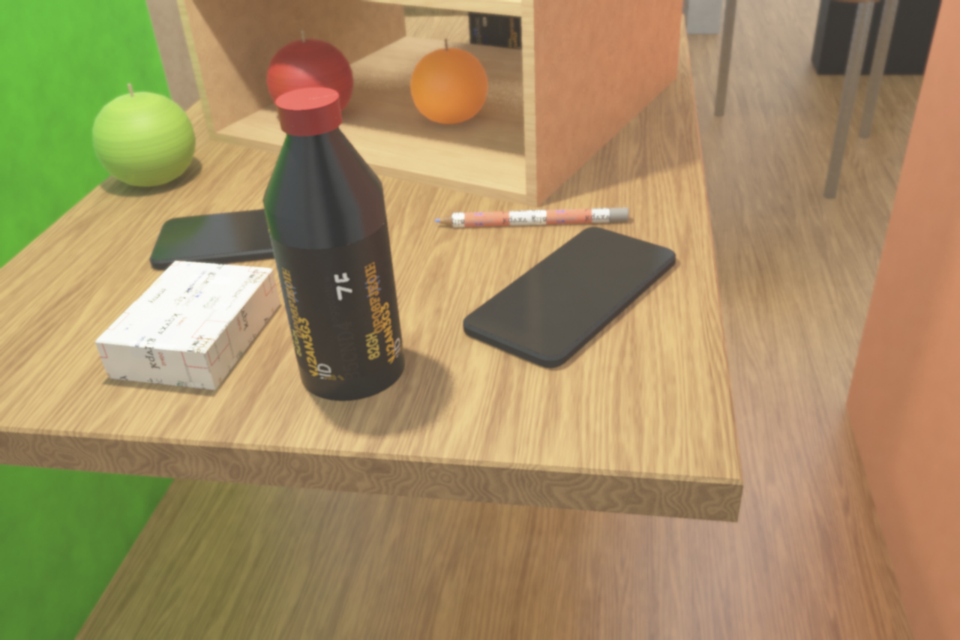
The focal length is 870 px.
What's the depth of point (222, 218) in this frame? Use cm.
Answer: About 66 cm
Estimate the camera's range to the pen at (536, 217). Use cm.
Answer: About 63 cm
From the camera, how far is the bottle at (332, 253)? Use cm.
Answer: About 43 cm
Do you think the box at (190, 325) or point (351, 179) is closer to the camera?
Answer: Point (351, 179)
The phone at (569, 296) — depth? Use cm.
Answer: About 54 cm
How much farther from the viewer is point (769, 638) than point (260, 211)? Use cm.
Answer: About 38 cm
Is point (316, 438) farther from the camera than point (241, 124), or is it the other way around?
Answer: Point (241, 124)
